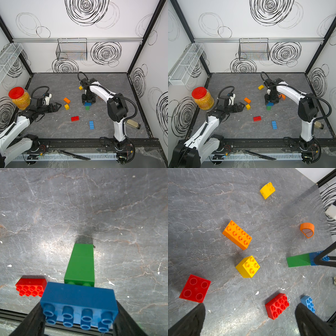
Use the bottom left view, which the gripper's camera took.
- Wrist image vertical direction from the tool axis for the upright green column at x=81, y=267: Up
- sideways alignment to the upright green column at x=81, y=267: 0.1 inches right
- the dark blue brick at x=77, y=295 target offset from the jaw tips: 0.1 inches left / 0.8 inches up / 0.2 inches back
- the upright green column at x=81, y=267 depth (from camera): 4.3 inches
